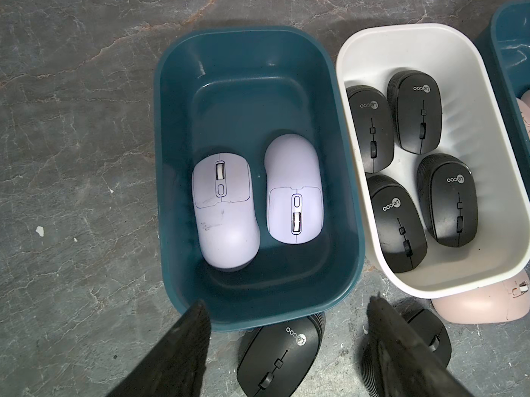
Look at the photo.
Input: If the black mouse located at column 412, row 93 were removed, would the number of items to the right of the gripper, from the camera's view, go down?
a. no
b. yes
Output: b.
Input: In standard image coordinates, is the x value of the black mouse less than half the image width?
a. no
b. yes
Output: a.
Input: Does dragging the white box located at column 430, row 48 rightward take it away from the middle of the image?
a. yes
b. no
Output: a.
